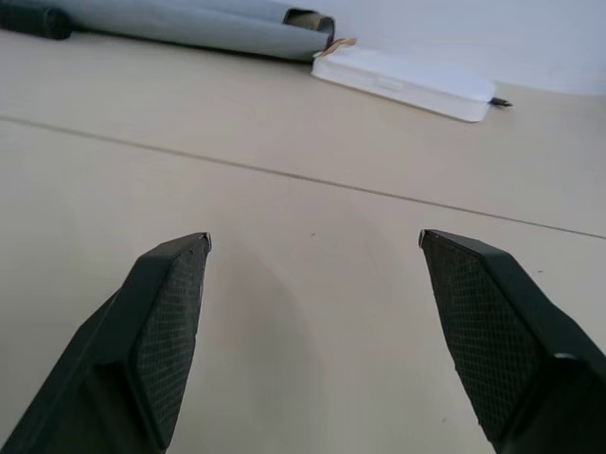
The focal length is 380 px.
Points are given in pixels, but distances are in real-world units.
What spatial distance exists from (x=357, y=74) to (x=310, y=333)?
0.358 metres

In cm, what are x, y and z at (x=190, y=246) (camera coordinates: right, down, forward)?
(-2.5, 0.5, 8.6)

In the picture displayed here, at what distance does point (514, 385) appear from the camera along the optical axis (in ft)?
0.203

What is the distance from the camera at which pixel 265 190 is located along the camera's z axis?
23.0 cm

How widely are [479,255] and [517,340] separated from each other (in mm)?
18

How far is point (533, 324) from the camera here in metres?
0.059

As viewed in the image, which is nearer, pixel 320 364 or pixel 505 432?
pixel 505 432

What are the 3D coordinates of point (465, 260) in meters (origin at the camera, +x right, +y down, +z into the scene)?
(0.035, 0.007, 0.078)

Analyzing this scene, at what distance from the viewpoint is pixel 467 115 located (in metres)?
0.389

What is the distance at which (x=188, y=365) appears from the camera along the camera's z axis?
79 mm

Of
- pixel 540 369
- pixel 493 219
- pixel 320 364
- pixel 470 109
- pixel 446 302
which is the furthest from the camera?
pixel 470 109

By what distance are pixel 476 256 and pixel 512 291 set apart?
1.1 cm

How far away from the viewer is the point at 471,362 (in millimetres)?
75

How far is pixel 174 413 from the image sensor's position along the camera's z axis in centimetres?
7.1

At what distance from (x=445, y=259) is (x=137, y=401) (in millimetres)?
70

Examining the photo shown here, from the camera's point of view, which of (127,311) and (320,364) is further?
(320,364)

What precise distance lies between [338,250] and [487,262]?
0.110m

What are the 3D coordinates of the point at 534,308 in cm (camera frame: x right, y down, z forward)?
(4.0, 1.4, 6.2)

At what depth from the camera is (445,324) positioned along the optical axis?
0.285ft

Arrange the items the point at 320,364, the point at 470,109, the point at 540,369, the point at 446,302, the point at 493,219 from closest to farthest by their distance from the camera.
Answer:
the point at 540,369
the point at 446,302
the point at 320,364
the point at 493,219
the point at 470,109

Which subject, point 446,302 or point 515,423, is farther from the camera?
point 446,302

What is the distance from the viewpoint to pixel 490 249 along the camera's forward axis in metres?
0.077
